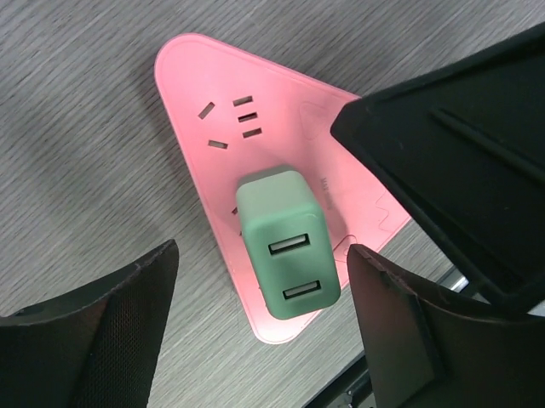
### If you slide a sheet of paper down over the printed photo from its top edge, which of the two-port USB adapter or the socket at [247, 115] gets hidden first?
the socket

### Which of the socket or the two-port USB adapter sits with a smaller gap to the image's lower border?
the two-port USB adapter

